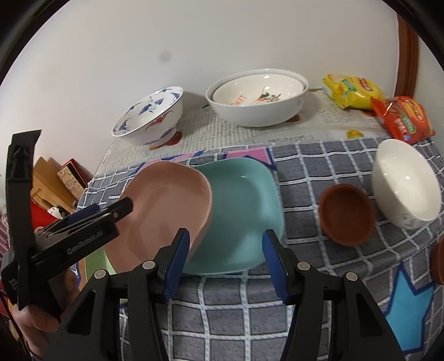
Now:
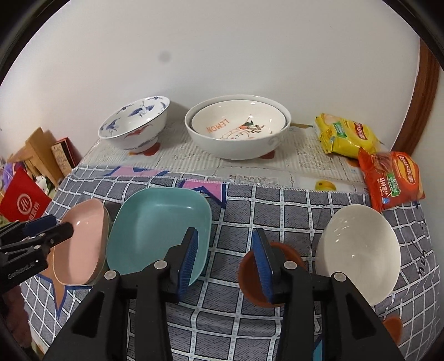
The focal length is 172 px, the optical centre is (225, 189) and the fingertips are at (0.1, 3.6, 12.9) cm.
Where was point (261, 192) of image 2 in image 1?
[304, 148]
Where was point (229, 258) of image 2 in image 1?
[298, 214]
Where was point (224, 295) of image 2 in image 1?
[306, 252]
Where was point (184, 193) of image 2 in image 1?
[233, 163]
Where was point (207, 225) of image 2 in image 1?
[268, 187]
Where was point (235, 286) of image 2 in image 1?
[314, 241]
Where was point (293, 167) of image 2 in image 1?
[320, 124]
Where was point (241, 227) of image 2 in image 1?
[299, 183]
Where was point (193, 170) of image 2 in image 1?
[228, 144]
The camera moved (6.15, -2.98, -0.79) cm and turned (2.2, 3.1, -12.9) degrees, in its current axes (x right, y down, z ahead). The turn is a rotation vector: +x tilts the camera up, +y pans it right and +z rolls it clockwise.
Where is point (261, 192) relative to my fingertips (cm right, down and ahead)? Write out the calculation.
In image 1: (304, 148)
Lens distortion: too large to triangulate
Depth ≈ 24.7 cm
Right of the camera = (x - centre x) * depth / focal length = (261 - 225) * 24.7 / 172 = 5.2 cm
Down from the camera = (y - centre y) * depth / focal length = (192 - 189) * 24.7 / 172 = 0.4 cm
Offset = (right, down, depth) - fingertips = (5.2, 0.4, 24.7) - (0.1, 3.6, 12.9) = (5.1, -3.2, 11.8) cm
Between the fingers? no
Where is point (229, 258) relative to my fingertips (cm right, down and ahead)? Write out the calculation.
In image 1: (298, 214)
Lens distortion: too large to triangulate
Depth ≈ 19.6 cm
Right of the camera ≈ 0.4 cm
Down from the camera ≈ 8.3 cm
Offset = (right, down, depth) - fingertips = (0.4, 8.3, 19.6) - (0.1, 3.6, 12.9) = (0.3, 4.7, 6.7) cm
Between the fingers? no
